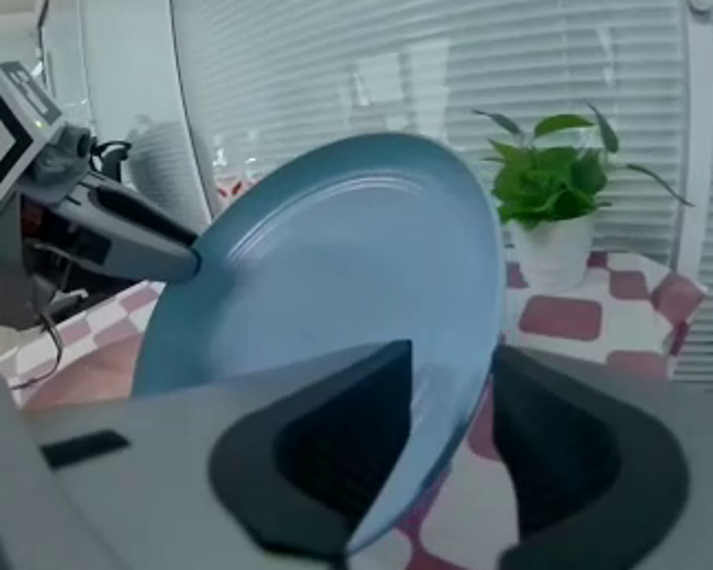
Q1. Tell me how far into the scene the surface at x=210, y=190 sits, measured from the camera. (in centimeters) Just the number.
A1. 92.7

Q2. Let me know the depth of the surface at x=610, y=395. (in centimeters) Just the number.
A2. 6.6

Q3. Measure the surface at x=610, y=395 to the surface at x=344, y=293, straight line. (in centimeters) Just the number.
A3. 14.8

